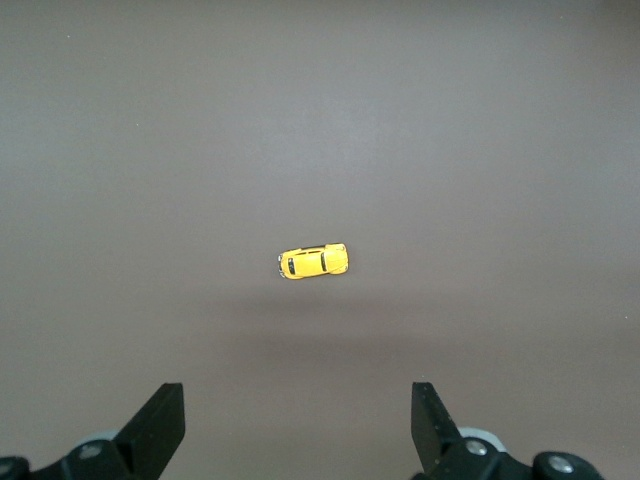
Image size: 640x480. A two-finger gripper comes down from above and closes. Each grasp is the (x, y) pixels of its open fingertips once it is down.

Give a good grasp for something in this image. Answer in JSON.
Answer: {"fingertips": [[312, 240], [314, 280]]}

